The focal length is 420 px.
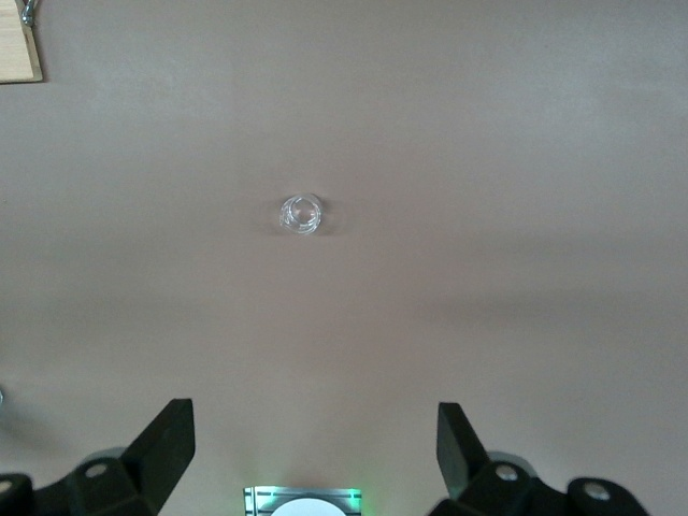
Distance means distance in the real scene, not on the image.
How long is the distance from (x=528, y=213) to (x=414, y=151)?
0.578ft

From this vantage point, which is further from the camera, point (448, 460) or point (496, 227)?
point (496, 227)

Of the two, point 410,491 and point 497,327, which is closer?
point 497,327

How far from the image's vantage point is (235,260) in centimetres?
58.0

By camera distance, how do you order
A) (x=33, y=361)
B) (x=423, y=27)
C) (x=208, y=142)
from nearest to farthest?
(x=423, y=27), (x=208, y=142), (x=33, y=361)

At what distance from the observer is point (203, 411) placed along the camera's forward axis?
0.649 m

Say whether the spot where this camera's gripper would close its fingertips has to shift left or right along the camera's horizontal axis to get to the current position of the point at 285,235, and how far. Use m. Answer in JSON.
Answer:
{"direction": "left", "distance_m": 0.073}

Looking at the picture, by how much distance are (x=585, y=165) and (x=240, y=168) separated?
17.74 inches

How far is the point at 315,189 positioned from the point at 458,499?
48.6cm

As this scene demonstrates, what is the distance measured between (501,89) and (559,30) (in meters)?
0.092

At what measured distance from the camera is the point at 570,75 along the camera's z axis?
0.509m

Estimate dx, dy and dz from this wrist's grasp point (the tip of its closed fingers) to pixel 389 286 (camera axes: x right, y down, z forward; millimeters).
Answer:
(72, -22, 424)

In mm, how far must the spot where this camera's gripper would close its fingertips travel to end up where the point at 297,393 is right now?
500

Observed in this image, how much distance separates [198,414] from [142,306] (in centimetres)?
19.2

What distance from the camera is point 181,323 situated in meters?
0.608

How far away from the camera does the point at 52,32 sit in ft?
1.650

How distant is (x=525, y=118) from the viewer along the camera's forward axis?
524 mm

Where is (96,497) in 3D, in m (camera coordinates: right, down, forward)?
(-0.058, 0.055, 0.096)

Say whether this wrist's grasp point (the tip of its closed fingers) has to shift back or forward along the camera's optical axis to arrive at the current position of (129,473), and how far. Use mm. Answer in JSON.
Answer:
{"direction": "back", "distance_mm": 52}

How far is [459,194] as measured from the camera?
55.1 cm

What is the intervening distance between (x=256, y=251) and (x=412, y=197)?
0.224m

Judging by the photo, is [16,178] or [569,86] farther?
[16,178]

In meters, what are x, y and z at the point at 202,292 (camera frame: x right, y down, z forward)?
(-0.206, 0.047, 0.594)

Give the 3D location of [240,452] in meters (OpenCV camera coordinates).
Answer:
(-0.172, 0.311, 0.669)

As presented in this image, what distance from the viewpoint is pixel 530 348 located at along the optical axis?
61.2cm

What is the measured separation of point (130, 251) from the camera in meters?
0.578

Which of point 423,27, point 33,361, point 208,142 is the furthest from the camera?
point 33,361
